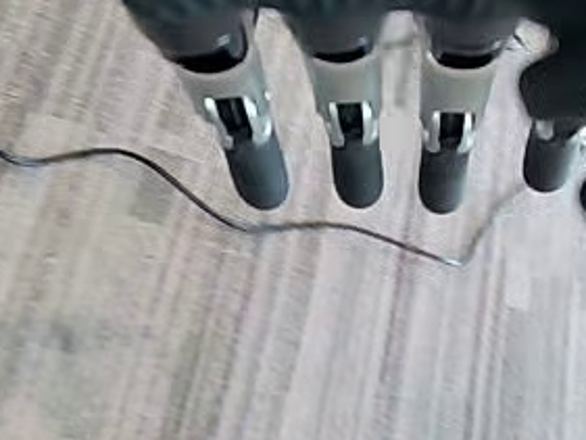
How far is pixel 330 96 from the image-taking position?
0.511 feet

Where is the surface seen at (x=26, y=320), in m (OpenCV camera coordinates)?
(-0.229, 0.090, 0.593)

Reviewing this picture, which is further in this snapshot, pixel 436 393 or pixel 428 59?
pixel 436 393

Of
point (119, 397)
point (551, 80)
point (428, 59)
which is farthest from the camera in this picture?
point (119, 397)

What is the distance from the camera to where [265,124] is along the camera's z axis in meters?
0.151

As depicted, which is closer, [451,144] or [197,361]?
[451,144]

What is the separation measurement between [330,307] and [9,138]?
0.340 m

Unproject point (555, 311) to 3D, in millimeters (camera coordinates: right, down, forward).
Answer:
(310, 108, 701)

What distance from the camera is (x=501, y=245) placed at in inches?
28.23

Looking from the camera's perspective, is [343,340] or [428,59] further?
[343,340]

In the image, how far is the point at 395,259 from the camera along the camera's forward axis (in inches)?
26.93

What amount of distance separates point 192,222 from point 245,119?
1.686 ft

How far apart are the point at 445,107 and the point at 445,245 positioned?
0.565 m

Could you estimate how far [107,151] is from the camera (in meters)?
0.657

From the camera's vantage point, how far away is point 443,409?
25.04 inches

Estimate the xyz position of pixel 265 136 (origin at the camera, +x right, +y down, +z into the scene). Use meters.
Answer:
(-0.006, -0.019, 0.154)

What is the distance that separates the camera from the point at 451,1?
83 millimetres

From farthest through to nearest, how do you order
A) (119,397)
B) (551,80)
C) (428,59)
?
(119,397) → (428,59) → (551,80)

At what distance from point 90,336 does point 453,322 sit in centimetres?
36.3

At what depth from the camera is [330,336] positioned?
0.639 metres

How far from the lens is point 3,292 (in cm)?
59.9

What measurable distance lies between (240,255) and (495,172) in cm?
32.8
